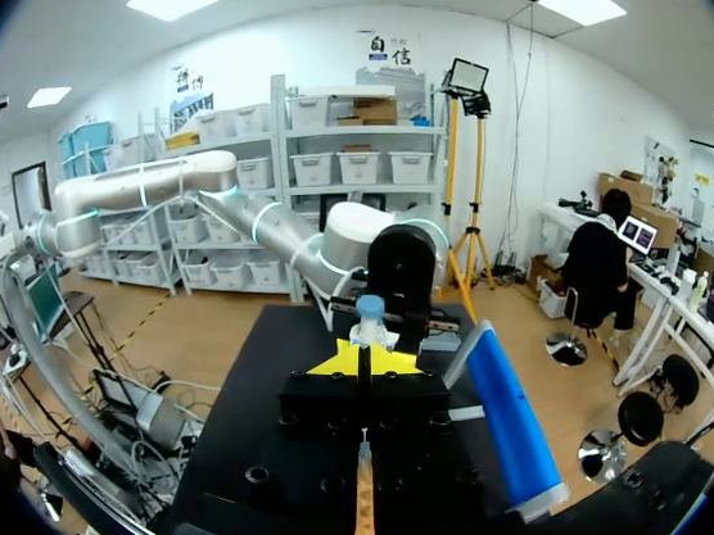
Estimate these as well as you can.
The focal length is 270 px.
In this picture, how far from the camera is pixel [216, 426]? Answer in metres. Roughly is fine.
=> 0.5
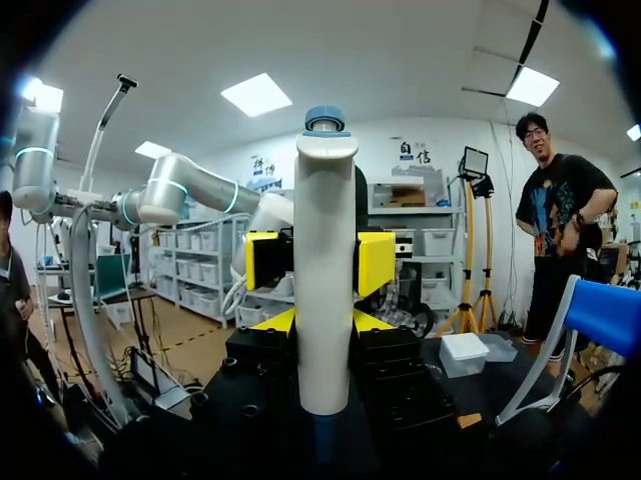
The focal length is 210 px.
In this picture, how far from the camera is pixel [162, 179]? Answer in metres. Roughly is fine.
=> 0.4
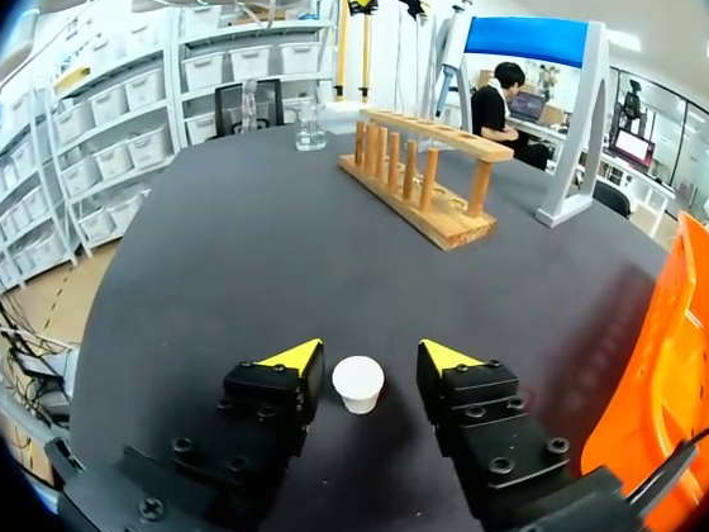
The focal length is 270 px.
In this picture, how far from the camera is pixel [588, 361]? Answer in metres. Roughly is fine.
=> 0.1
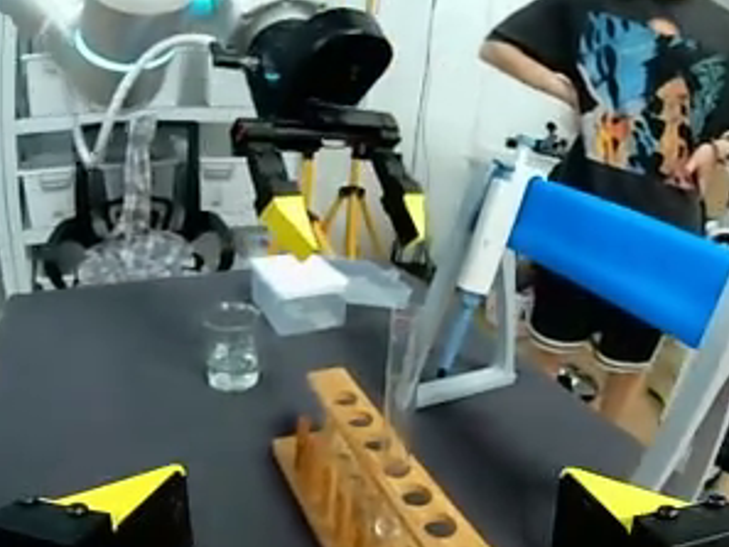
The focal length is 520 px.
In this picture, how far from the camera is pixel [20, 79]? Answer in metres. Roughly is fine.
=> 1.5
